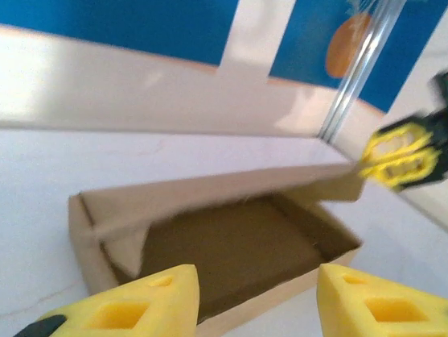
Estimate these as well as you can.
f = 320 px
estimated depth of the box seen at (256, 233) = 41.6 cm.
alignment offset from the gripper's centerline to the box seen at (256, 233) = Right 0.2 cm, down 19.2 cm.
